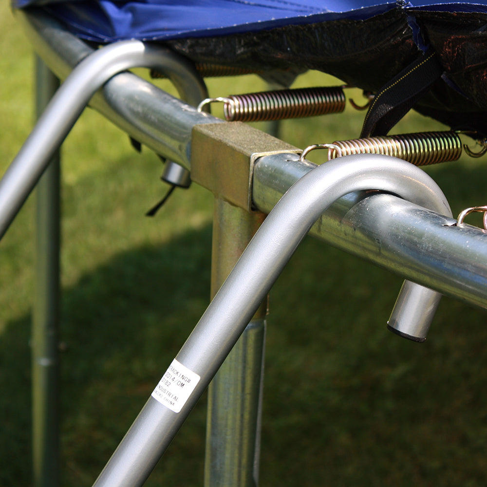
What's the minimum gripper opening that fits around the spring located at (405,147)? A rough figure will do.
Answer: Approx. 0.02 m
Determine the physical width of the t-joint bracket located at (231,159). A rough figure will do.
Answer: Approx. 0.08 m
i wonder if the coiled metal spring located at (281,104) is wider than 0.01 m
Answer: Yep
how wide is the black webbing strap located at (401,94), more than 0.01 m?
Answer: Yep
